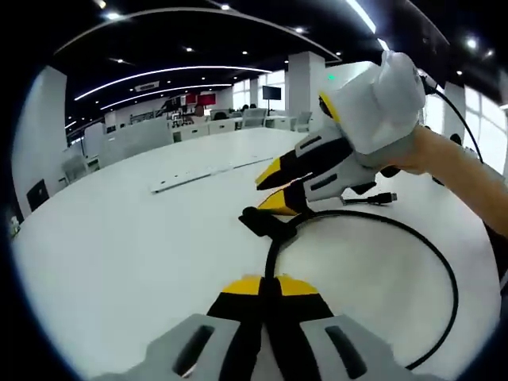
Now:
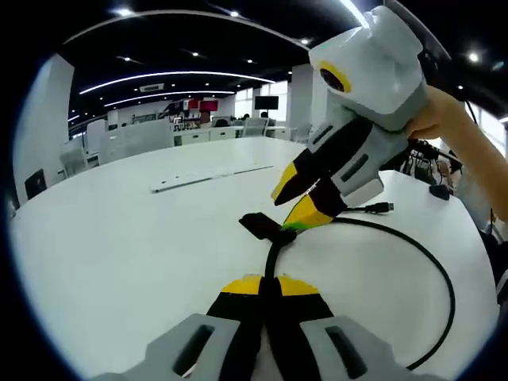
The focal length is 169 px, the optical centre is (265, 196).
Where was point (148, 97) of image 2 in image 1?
[144, 96]
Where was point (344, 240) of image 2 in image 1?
[345, 234]
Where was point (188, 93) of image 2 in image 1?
[185, 88]
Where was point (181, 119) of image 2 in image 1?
[179, 115]
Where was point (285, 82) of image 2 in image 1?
[282, 72]
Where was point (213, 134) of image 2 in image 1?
[212, 128]
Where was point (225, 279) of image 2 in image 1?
[225, 279]
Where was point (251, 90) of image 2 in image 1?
[248, 81]
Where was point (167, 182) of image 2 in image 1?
[166, 182]
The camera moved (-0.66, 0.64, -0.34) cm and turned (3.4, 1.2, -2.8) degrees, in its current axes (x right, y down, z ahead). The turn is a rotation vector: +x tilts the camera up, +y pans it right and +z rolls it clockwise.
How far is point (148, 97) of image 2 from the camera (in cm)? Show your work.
Same point in image 1: (144, 96)
Lens distortion: too large to triangulate
Estimated depth ≈ 444.1 cm
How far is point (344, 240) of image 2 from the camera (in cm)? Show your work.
Same point in image 1: (345, 234)
Lens distortion: too large to triangulate
Estimated depth ≈ 16.9 cm
